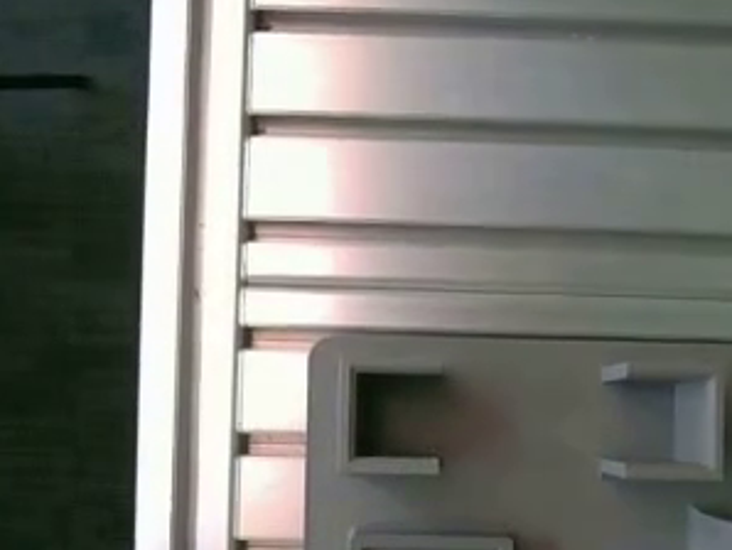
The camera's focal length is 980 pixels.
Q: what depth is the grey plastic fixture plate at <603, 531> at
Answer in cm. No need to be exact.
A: 35
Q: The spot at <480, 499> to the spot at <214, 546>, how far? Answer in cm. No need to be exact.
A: 10
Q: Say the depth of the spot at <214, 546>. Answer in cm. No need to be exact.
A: 36
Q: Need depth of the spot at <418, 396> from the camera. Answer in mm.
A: 355
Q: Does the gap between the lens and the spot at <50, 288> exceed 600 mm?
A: yes
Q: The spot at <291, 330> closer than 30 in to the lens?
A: yes
